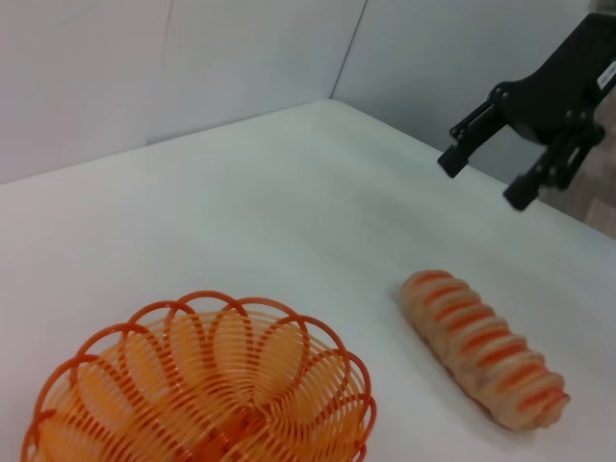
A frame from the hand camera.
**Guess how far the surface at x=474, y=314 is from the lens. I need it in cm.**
41.0 cm from the camera.

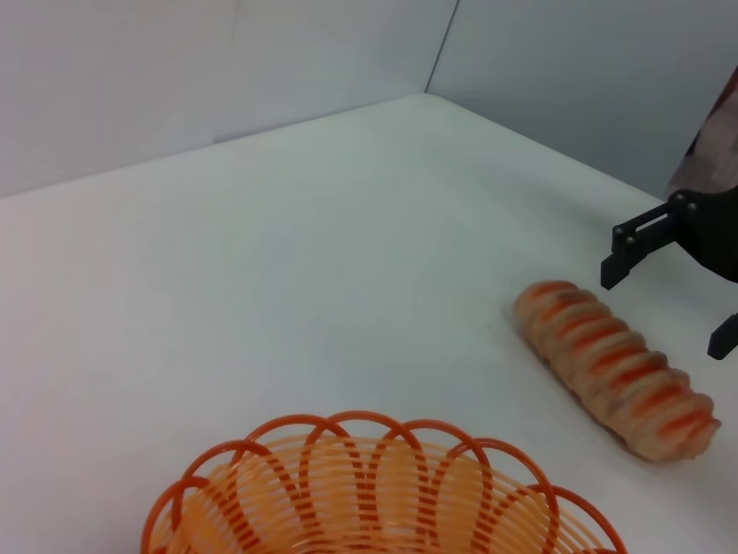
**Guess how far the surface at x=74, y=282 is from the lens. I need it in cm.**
37.4 cm from the camera.

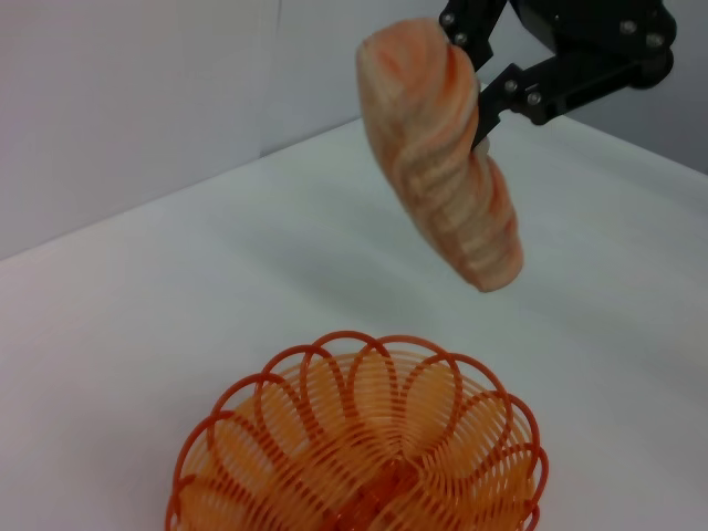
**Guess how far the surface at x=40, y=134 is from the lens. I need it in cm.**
37.2 cm from the camera.

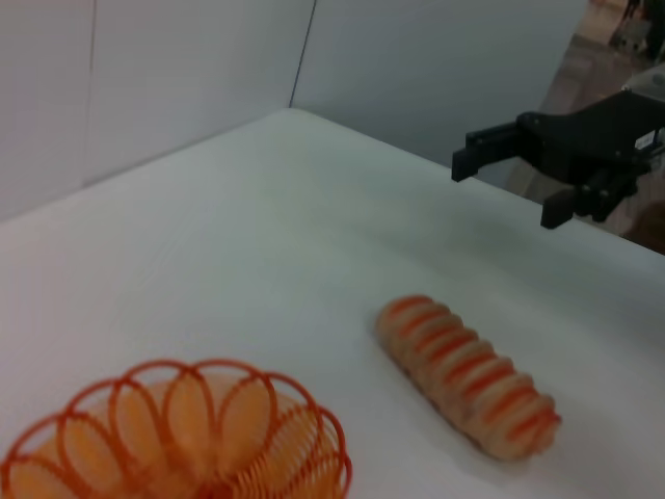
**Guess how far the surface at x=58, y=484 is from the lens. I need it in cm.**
27.8 cm from the camera.

